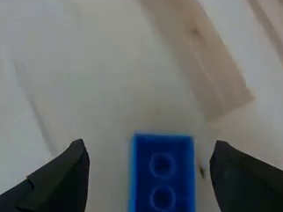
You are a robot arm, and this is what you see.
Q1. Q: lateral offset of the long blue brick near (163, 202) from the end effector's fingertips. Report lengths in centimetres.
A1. 1.1 cm to the right.

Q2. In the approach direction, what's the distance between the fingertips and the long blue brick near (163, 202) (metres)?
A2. ~0.025 m.

